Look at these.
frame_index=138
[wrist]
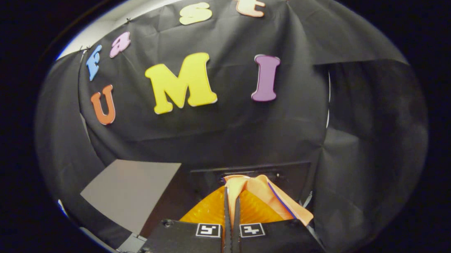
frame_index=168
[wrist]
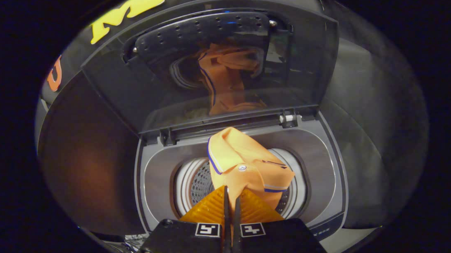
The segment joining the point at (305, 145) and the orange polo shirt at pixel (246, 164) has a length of 14.2 centimeters.
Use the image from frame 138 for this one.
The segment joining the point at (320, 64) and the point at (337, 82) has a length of 13.5 centimeters.
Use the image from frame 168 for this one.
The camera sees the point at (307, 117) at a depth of 22.6 centimeters.
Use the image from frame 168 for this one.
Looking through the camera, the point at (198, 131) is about 24.3 centimeters away.
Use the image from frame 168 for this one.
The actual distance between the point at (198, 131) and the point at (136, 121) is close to 12.6 centimeters.
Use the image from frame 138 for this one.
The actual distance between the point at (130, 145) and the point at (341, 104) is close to 130.5 centimeters.
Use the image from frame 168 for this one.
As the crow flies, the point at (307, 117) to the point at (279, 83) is 10.6 centimeters.
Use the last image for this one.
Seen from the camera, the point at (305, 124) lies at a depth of 21.6 centimeters.
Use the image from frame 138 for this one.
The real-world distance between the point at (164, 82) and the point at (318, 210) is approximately 131.5 centimeters.
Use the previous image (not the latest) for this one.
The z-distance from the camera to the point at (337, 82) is 45.1 centimeters.
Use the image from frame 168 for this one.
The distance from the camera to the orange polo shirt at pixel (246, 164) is 13.3 centimeters.
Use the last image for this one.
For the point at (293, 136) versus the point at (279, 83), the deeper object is the point at (293, 136).
